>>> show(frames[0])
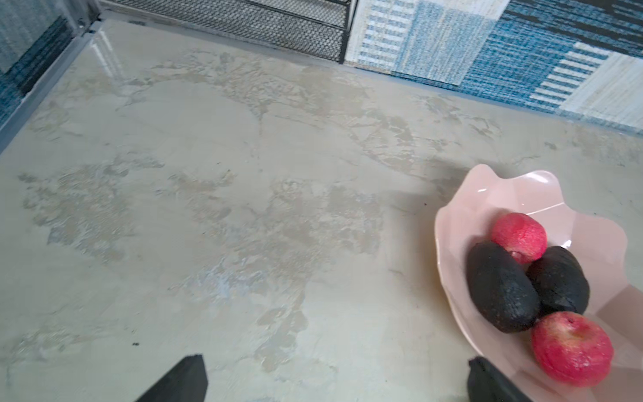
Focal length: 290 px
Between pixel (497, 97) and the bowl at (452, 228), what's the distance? Around 0.365 m.
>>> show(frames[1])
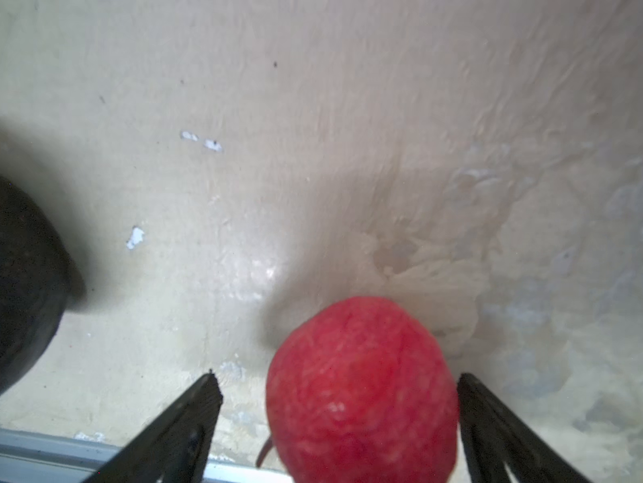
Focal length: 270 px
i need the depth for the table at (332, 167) I'd estimate 0.093 m.
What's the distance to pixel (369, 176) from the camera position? Approximately 0.091 m.
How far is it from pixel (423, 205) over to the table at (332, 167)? It comes to 0.033 m.
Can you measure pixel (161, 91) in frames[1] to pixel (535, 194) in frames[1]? Roughly 0.130 m in a straight line.
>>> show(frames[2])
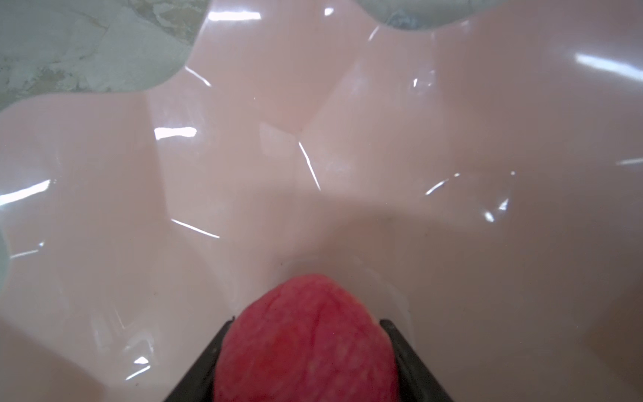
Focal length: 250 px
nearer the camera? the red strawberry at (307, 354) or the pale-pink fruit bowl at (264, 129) The red strawberry is nearer.
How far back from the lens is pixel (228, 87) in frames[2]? It's about 0.093 m away.
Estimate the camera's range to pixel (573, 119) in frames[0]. It's about 0.569 m away.
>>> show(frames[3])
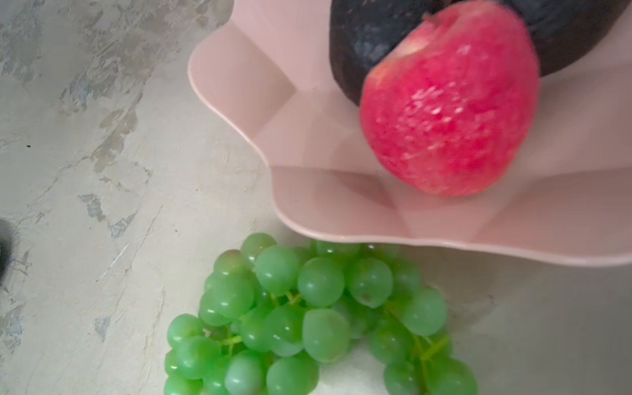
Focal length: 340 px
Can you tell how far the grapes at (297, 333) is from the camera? 0.124 m.
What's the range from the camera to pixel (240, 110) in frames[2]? The camera is 0.097 m from pixel (240, 110) in frames[2].
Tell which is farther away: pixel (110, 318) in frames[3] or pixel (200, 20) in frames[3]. The more distant is pixel (200, 20) in frames[3].
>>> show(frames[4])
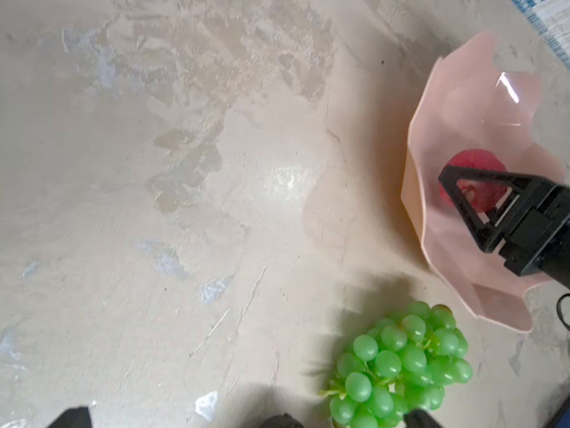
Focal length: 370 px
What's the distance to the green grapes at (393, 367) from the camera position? Looks like 0.279 m.
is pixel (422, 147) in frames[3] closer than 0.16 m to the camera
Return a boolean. True
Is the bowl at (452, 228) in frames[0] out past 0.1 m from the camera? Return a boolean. True
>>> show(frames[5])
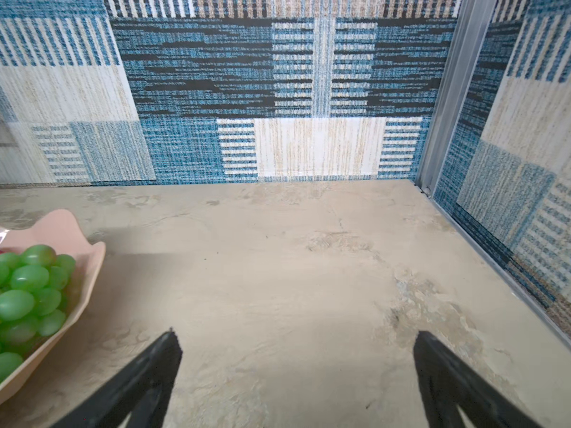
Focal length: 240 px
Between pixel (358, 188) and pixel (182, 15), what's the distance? roughly 0.391 m
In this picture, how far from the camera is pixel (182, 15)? Somewhere near 0.380 m.
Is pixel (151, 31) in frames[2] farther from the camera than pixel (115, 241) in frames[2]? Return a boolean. True
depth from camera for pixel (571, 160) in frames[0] Around 0.470 m.
